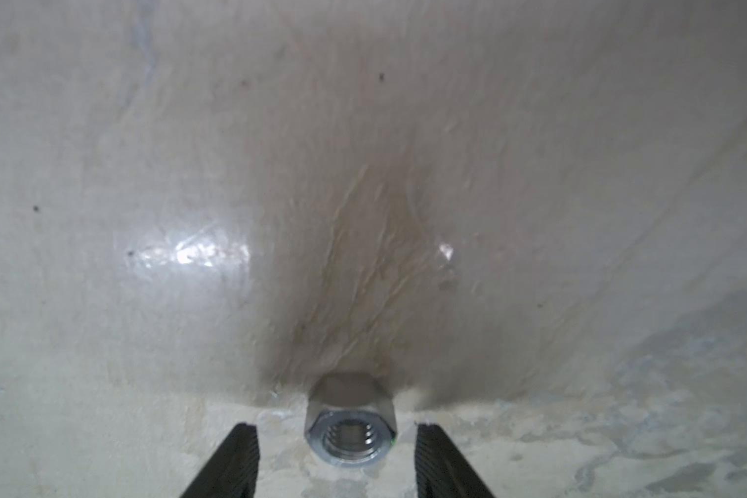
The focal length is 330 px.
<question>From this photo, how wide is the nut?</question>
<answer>It measures about 26 millimeters.</answer>
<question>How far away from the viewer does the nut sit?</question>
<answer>Depth: 91 millimeters.</answer>
